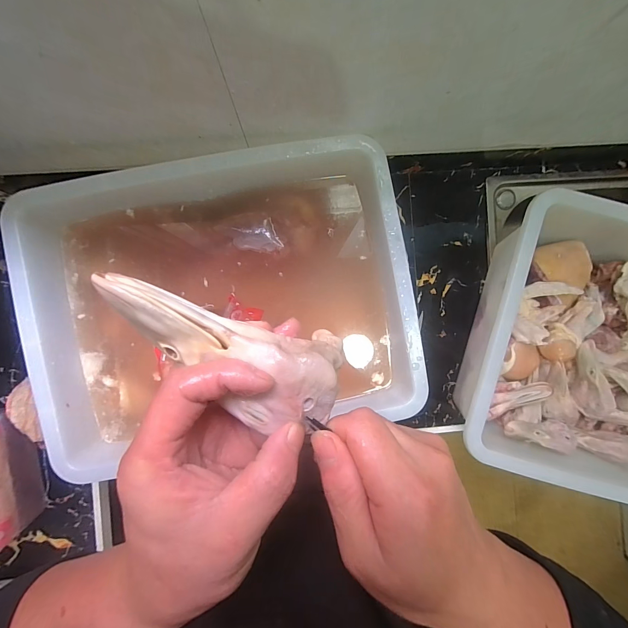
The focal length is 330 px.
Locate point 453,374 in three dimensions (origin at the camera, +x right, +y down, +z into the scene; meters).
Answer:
(0.252, 0.108, 0.583)

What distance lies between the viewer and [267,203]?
1.560ft

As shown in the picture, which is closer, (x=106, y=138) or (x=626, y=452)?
(x=106, y=138)

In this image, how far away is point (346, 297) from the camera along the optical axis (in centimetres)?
49.8

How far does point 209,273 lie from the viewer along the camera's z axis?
0.485m

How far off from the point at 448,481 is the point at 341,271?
37.0cm

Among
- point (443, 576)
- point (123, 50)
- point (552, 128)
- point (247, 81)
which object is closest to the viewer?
point (443, 576)

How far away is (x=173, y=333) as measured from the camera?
0.156 metres

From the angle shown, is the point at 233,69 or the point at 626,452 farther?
the point at 626,452

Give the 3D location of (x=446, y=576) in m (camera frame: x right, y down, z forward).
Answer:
(0.060, 0.118, 0.146)

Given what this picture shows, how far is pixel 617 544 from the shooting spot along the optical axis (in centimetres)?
122.5

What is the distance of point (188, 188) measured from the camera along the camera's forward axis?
1.499 ft

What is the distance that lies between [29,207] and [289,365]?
1.483 ft

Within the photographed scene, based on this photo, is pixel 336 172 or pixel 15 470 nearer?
pixel 336 172

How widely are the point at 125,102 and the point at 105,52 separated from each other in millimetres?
68

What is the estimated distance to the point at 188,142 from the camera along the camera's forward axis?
416 mm

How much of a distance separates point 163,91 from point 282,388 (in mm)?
330

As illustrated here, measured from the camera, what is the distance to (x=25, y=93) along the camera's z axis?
0.302 meters

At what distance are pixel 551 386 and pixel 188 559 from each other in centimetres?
54.4

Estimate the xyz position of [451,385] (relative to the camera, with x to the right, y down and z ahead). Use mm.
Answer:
(248, 128, 583)

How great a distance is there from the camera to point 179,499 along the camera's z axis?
0.145m

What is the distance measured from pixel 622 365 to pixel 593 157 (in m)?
0.354

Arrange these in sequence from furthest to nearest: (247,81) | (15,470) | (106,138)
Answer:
(15,470) → (106,138) → (247,81)
